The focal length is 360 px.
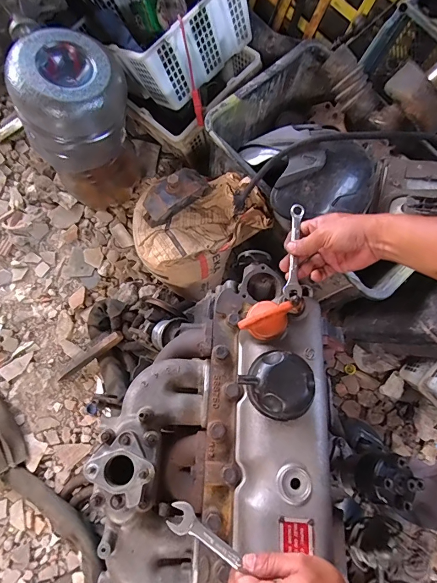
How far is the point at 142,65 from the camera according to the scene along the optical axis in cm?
84.8

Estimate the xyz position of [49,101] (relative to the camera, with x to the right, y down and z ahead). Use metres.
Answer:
(-0.364, -0.409, 0.780)

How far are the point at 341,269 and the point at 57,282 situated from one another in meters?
0.941

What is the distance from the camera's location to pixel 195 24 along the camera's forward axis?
83.9 centimetres

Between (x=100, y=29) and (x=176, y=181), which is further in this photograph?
(x=100, y=29)

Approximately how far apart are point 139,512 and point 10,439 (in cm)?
69.1

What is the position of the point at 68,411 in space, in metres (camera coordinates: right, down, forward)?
(-0.430, 0.346, 1.041)

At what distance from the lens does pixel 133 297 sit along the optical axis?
1.110 m

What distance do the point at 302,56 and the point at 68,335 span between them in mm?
1004

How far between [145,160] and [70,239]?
0.367m

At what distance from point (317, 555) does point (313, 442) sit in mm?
112

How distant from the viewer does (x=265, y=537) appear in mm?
406

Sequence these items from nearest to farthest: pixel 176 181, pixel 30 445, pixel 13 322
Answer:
pixel 176 181, pixel 30 445, pixel 13 322

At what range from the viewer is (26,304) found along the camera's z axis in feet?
3.695

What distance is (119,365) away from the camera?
3.404 ft

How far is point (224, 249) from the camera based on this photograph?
0.959 m

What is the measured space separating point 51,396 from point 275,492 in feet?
2.756

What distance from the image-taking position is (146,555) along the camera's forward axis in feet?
1.551

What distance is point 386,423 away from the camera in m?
1.070

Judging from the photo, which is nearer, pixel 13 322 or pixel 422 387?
pixel 422 387

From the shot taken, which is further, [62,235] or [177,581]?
[62,235]

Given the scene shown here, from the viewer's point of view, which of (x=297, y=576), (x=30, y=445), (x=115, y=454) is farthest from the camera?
(x=30, y=445)

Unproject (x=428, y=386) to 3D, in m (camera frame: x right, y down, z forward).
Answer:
(0.522, 0.236, 0.900)
